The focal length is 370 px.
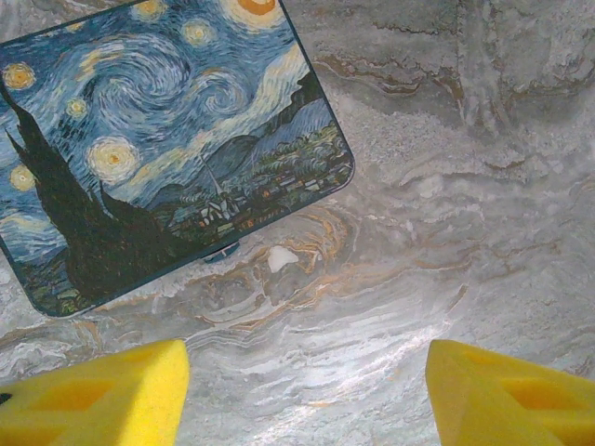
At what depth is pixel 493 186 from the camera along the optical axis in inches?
11.98

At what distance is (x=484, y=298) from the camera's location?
0.300 meters

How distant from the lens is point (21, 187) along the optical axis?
0.546 ft

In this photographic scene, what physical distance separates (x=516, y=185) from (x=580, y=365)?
170 millimetres

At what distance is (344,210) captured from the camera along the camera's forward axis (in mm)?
277

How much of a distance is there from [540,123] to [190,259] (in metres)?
0.315

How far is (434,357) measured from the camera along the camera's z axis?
0.089 metres

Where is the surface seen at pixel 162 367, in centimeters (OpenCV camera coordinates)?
(-3.0, 3.1, 7.9)

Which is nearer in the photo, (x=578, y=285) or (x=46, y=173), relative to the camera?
(x=46, y=173)

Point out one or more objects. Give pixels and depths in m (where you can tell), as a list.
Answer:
- padlock (220, 251)
- rectangular tin (159, 139): 0.179 m

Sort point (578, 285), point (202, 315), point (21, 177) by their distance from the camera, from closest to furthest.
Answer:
1. point (21, 177)
2. point (202, 315)
3. point (578, 285)

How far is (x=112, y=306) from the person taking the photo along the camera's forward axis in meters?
0.242

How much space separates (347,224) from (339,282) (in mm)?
44

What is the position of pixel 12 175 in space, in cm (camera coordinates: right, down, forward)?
(-13.3, -2.2, 16.6)

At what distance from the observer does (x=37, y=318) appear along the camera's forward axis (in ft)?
0.762

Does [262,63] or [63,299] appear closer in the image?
[63,299]

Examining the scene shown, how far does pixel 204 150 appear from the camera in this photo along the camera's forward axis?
18.4cm

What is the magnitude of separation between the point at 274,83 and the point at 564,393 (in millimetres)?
176
